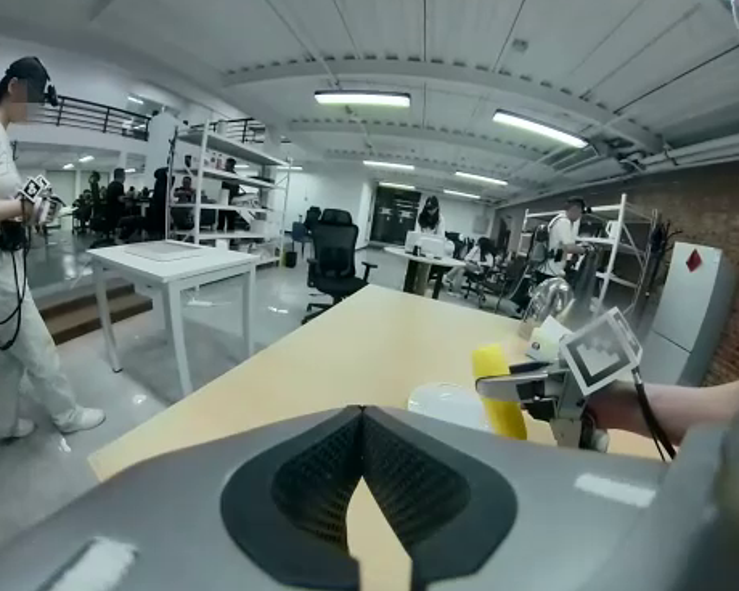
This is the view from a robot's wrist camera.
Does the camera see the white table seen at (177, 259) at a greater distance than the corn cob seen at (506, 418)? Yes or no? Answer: Yes
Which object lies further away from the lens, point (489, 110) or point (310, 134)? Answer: point (310, 134)
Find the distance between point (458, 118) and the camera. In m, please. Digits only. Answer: 3.07
